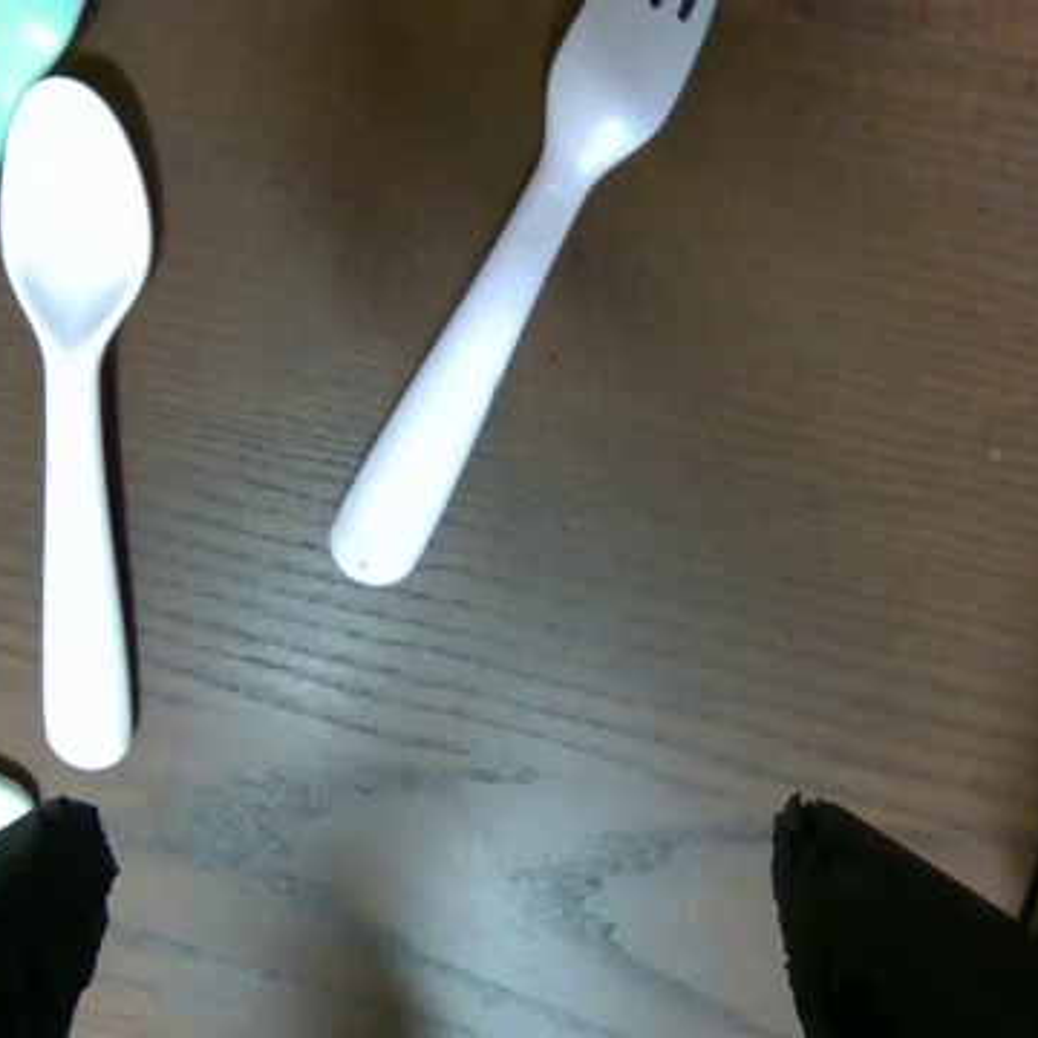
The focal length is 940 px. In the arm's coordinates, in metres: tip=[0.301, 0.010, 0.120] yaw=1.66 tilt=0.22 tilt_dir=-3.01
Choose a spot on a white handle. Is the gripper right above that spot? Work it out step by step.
White handle: pixel (407, 477)
Spot straight below the gripper: (433, 536)
Error right in the image ≈ -0.006 m
Error up in the image ≈ 0.014 m
Image right, in the arm's axes = (cos(yaw), sin(yaw)) = (cos(1.66), sin(1.66)) = (-0.089, 0.996)
Image up, in the arm's axes = (-sin(yaw), cos(yaw)) = (-0.996, -0.089)
Move = error right × image right + error up × image up = -0.006 × (-0.089, 0.996) + 0.014 × (-0.996, -0.089) = (-0.013, -0.007) m
New position = tip + move = (0.301, 0.010) + (-0.013, -0.007) = (0.288, 0.003) m
Distance to move = √((-0.013)² + (-0.007)²) = 0.015 m
Lined up (within 0.02 m)? 0.015 < 0.02, so yes
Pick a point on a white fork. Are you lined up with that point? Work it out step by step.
White fork: pixel (580, 157)
Spot straight below the gripper: (433, 536)
Error right in the image ≈ 0.030 m
Error up in the image ≈ 0.084 m
Image right, in the arm's axes = (cos(yaw), sin(yaw)) = (cos(1.66), sin(1.66)) = (-0.089, 0.996)
Image up, in the arm's axes = (-sin(yaw), cos(yaw)) = (-0.996, -0.089)
Move = error right × image right + error up × image up = 0.030 × (-0.089, 0.996) + 0.084 × (-0.996, -0.089) = (-0.086, 0.022) m
New position = tip + move = (0.301, 0.010) + (-0.086, 0.022) = (0.215, 0.032) m
Distance to move = √((-0.086)² + 0.022²) = 0.089 m
Lined up (within 0.02 m)? 0.089 ≥ 0.02, so no
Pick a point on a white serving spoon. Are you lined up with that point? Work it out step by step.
White serving spoon: pixel (73, 197)
Spot straight below the gripper: (433, 536)
Error right in the image ≈ -0.077 m
Error up in the image ≈ 0.074 m
Image right, in the arm's axes = (cos(yaw), sin(yaw)) = (cos(1.66), sin(1.66)) = (-0.089, 0.996)
Image up, in the arm's axes = (-sin(yaw), cos(yaw)) = (-0.996, -0.089)
Move = error right × image right + error up × image up = -0.077 × (-0.089, 0.996) + 0.074 × (-0.996, -0.089) = (-0.067, -0.083) m
New position = tip + move = (0.301, 0.010) + (-0.067, -0.083) = (0.234, -0.073) m
Distance to move = √((-0.067)² + (-0.083)²) = 0.107 m
Lined up (within 0.02 m)? 0.107 ≥ 0.02, so no
